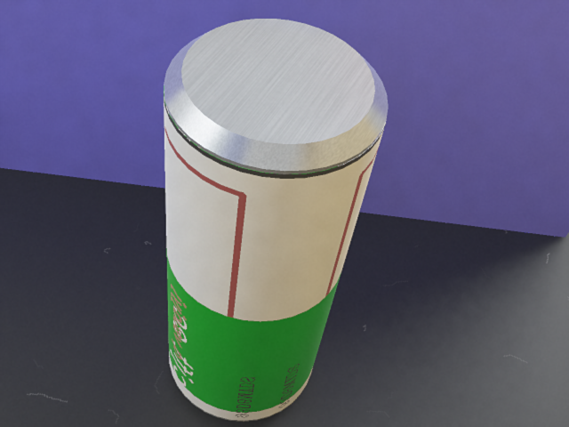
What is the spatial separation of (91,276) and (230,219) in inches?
5.34

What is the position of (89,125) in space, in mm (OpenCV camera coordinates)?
(-80, -36, 291)

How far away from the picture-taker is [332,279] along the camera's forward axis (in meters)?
0.199

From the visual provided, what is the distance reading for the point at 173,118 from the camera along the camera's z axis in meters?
0.158

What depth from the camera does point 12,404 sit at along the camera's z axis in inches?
9.65

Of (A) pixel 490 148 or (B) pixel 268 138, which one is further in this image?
(A) pixel 490 148

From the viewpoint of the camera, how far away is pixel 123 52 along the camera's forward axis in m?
0.262

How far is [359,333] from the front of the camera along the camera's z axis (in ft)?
0.917

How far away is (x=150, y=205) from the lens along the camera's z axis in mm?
309

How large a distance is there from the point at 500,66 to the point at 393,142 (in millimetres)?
52

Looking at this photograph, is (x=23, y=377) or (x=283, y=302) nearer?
(x=283, y=302)

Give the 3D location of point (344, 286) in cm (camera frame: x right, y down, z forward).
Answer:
(2.5, 3.0, 29.3)

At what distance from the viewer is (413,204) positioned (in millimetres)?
314

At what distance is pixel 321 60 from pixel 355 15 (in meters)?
0.081

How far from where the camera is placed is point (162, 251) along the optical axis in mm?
294

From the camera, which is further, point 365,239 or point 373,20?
point 365,239

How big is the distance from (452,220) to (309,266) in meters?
0.155

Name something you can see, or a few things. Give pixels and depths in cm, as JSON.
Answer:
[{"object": "can", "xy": [260, 205], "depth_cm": 15.9}]
